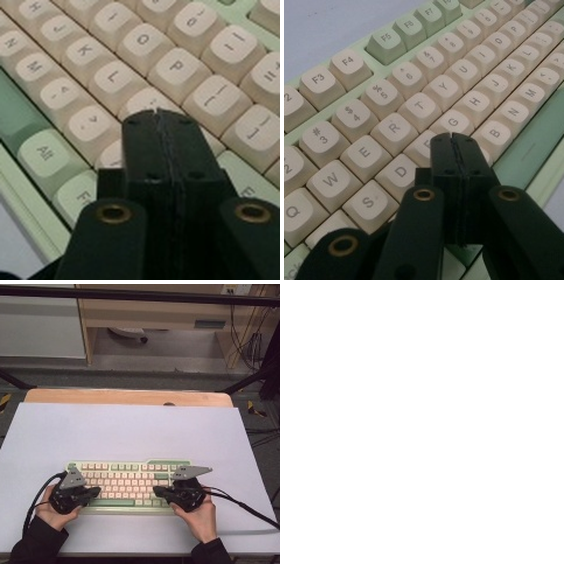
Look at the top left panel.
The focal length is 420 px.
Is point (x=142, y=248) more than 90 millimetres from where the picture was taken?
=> No
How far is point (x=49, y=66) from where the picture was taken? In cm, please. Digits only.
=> 16.4
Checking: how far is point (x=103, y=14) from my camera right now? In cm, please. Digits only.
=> 17.1
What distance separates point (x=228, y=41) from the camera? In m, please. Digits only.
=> 0.150
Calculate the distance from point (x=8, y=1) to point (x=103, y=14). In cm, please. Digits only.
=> 4.9
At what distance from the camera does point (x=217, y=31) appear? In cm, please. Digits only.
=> 15.6
